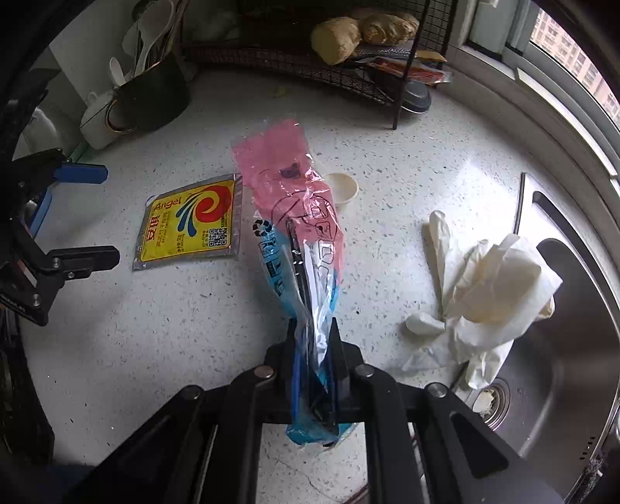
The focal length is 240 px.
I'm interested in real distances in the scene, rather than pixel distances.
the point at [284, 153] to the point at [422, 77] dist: 142 millimeters.
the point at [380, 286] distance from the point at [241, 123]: 206 millimeters.
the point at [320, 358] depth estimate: 92 millimeters.
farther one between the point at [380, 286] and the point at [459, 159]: The point at [459, 159].
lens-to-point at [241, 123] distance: 205 millimeters.
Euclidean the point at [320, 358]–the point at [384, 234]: 99 millimeters.
